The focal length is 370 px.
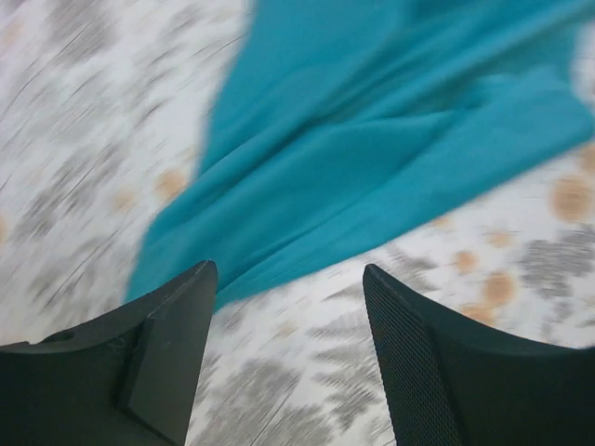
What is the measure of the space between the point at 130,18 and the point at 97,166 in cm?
12.2

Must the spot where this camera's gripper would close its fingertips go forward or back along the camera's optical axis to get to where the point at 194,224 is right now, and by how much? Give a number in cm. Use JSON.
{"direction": "forward", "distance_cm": 12.9}

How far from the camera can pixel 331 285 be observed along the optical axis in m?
0.298

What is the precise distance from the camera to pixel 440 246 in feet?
1.010

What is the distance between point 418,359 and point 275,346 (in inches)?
8.72

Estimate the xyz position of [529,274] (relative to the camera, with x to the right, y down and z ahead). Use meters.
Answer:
(0.209, 0.042, 0.316)

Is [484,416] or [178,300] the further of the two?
[178,300]

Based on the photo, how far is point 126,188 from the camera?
0.931 ft

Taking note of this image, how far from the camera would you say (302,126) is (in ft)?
0.956

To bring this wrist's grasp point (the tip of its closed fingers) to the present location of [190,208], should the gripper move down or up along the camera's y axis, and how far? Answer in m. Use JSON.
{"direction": "up", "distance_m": 0.032}

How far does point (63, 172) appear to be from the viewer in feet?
0.917

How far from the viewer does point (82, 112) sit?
0.926 feet

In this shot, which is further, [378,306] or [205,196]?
[205,196]

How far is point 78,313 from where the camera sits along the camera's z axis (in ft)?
0.909

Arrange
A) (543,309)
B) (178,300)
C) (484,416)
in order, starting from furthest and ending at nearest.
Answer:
1. (543,309)
2. (178,300)
3. (484,416)

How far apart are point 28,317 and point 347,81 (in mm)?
310

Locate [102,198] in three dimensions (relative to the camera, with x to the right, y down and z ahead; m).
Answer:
(-0.146, -0.022, 0.282)

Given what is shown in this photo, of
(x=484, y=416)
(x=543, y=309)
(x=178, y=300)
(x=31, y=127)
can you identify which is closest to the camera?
(x=484, y=416)

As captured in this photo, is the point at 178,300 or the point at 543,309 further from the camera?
the point at 543,309

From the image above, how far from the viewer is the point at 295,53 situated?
11.66 inches

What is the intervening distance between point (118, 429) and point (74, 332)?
0.072ft

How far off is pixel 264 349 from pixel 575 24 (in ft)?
1.225

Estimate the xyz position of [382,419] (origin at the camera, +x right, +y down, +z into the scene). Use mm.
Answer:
(76, 159, 298)

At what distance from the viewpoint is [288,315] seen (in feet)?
0.962

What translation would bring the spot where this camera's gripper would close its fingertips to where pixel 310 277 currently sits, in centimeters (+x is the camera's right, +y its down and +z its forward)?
(1.7, 2.3, 14.7)

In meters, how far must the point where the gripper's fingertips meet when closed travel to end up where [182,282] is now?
0.046

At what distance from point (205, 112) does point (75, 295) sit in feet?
0.573
